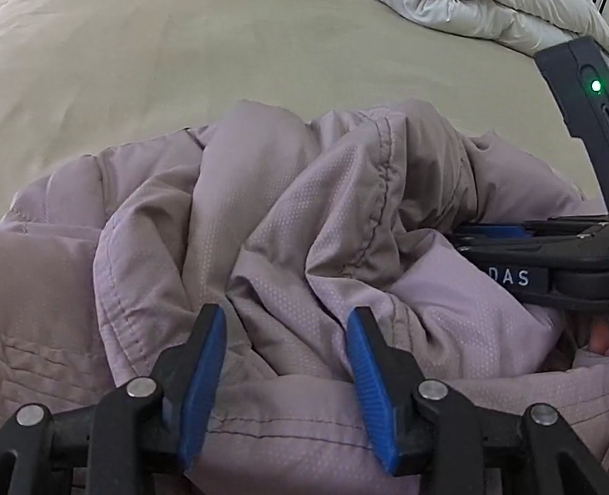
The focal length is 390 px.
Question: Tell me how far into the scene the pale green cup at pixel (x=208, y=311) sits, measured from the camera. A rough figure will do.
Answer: not found

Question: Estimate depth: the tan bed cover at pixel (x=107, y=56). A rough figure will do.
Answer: 35 cm

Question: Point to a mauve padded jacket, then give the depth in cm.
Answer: (x=283, y=257), 14 cm

